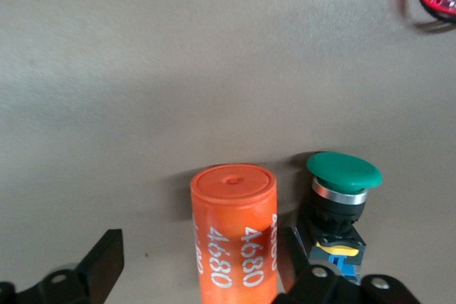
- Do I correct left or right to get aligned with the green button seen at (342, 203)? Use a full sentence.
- For alignment with the green button seen at (342, 203), the direction of travel is right.
